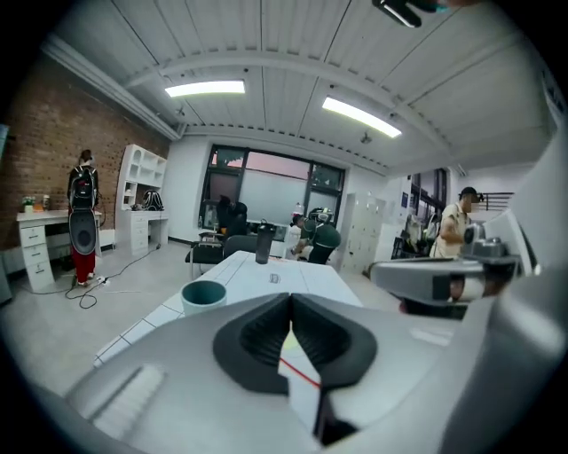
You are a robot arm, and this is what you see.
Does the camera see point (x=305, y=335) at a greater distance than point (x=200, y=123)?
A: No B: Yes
A

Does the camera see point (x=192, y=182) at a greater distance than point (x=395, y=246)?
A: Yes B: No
B

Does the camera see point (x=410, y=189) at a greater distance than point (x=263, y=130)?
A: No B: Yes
B

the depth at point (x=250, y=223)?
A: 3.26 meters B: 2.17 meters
A

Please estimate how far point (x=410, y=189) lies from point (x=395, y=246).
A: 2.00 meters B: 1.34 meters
A

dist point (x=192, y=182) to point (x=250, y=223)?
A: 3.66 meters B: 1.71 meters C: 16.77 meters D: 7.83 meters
B

